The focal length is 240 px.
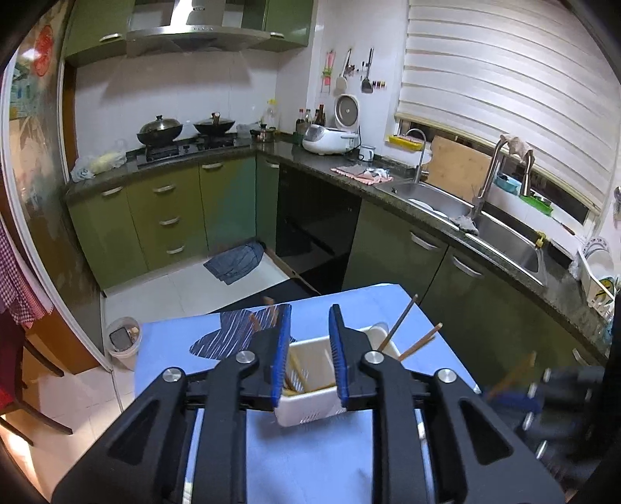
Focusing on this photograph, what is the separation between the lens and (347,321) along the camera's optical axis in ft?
1.55

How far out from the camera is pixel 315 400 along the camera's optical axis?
21.2 centimetres

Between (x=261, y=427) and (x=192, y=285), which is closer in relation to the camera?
(x=261, y=427)

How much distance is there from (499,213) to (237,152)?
5.088 feet

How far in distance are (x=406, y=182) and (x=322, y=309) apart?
0.88 meters

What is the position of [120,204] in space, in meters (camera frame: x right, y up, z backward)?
(-1.070, 0.284, -1.028)

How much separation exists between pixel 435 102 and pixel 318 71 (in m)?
0.94

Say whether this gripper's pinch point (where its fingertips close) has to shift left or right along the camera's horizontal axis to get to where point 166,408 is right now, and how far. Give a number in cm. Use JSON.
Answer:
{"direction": "left", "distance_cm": 4.1}

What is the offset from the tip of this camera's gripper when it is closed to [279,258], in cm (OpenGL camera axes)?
(-20.4, 0.0, -155.4)

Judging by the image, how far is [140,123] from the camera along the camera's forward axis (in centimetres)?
121.7

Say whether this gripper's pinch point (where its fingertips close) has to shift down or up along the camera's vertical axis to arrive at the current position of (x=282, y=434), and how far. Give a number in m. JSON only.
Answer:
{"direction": "down", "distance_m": 0.231}

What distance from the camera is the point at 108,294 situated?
1.22m

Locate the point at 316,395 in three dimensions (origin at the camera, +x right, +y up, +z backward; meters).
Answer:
(0.007, -0.135, -0.199)

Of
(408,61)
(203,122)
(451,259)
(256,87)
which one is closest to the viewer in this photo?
(451,259)

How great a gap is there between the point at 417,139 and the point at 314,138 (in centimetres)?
63.3

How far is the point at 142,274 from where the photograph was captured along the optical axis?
1.35m

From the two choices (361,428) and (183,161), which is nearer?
(361,428)

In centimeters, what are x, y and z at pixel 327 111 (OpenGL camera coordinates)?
(13.9, 105.0, -154.0)

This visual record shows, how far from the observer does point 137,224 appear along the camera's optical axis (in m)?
1.17

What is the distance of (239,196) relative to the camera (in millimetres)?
1564

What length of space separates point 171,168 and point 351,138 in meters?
1.10

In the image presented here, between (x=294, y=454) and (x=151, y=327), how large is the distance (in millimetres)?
361

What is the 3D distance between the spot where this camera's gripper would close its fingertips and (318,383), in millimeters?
197

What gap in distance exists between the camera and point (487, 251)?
24.61 inches

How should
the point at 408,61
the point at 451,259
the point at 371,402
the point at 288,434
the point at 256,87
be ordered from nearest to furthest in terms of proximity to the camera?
1. the point at 371,402
2. the point at 288,434
3. the point at 451,259
4. the point at 408,61
5. the point at 256,87

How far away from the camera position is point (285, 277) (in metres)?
1.65
